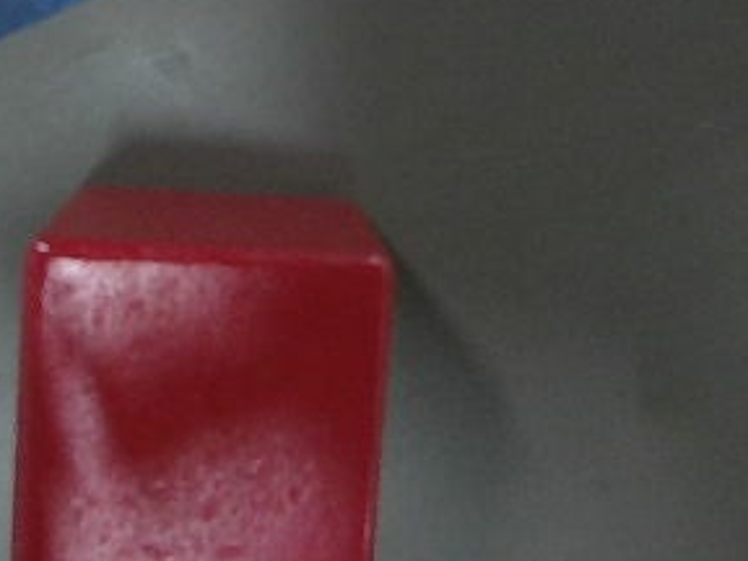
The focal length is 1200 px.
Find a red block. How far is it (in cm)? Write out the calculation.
Pixel: (201, 331)
Edge pixels: (22, 385), (382, 404)
Span in the image = sqrt((382 - 22)^2 + (404 - 385)^2) = 361 px
Real span ≈ 4.8 cm
Distance = focal length * real span / span in the image = 1200 * 4.8 / 361 = 16.0 cm
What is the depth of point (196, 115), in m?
0.204
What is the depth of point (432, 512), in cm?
21.5
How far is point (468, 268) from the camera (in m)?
0.208
